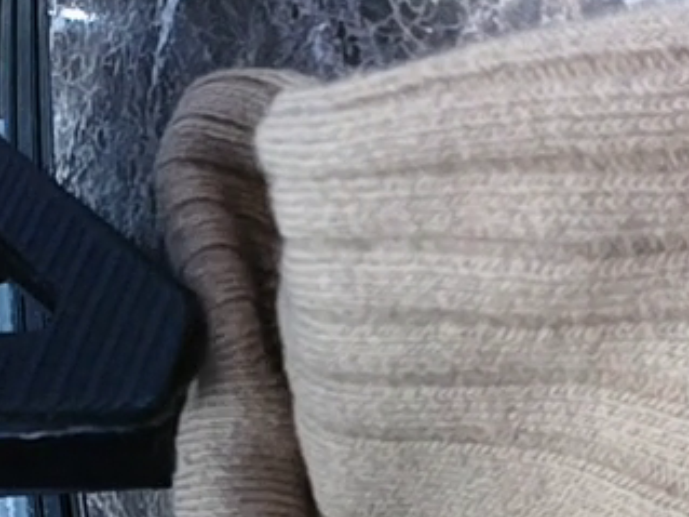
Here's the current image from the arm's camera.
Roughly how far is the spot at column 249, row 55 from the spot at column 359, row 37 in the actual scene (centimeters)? Roughly 2.9 centimeters.
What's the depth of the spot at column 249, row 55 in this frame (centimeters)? Roughly 12.2 centimeters.
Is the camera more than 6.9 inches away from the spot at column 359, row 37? No.
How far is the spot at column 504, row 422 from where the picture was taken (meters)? Roughly 0.066 meters.
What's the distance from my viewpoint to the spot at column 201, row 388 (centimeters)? Roughly 8.5 centimeters.
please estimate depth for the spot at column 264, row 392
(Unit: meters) Roughly 0.084 meters.
